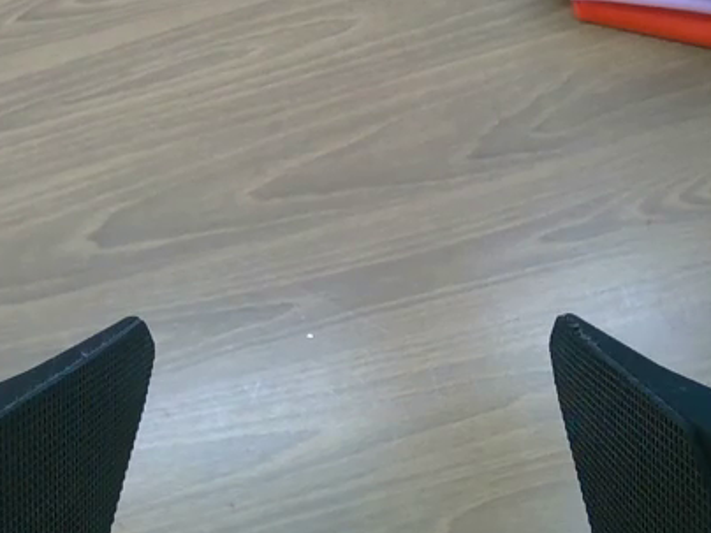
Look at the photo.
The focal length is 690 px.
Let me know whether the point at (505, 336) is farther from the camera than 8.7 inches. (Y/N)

Y.

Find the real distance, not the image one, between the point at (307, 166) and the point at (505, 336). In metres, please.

They're about 0.155 metres apart.

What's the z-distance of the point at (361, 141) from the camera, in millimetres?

Roughly 415 millimetres.

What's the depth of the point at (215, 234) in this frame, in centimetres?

Approximately 42.2 centimetres.

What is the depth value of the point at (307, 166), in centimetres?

41.9 centimetres, roughly.

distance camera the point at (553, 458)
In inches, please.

The depth is 14.3 inches.

